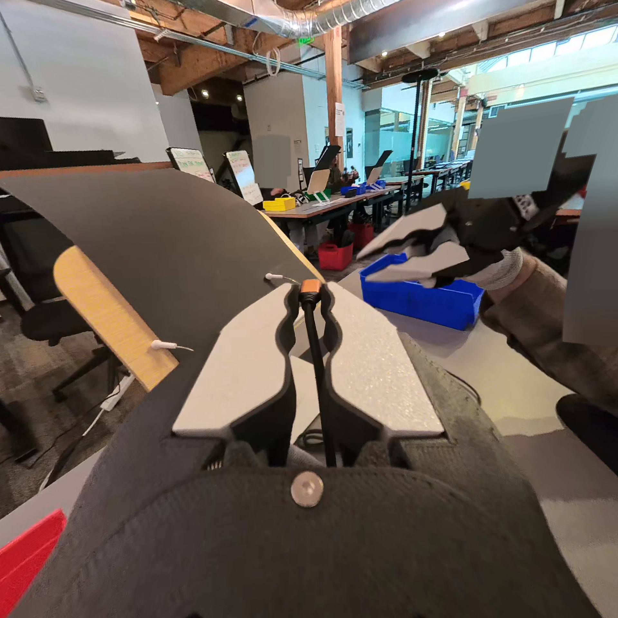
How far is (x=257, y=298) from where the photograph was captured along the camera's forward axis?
388 millimetres

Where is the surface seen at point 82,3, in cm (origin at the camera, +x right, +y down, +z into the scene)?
(-253.9, -342.8, 291.1)

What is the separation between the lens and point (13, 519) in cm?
34.6

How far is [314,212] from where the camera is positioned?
2.431 meters

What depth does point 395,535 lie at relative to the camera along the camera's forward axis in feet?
0.142

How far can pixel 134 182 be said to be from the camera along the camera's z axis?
446 millimetres

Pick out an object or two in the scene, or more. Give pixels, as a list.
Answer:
- black usb-c cable (311, 290)

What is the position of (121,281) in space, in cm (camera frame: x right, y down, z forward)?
(-21.2, -3.1, 29.4)

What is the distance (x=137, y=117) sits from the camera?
367.0 cm

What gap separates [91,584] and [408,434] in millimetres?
62

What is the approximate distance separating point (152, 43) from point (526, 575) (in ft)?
23.981

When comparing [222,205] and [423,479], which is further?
[222,205]

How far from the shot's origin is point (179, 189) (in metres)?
0.468

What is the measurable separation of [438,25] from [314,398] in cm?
483.4

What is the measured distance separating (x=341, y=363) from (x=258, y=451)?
34 mm

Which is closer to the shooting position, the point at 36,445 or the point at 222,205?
the point at 222,205

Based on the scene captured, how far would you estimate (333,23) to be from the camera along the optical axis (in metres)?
3.354

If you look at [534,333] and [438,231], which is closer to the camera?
[438,231]
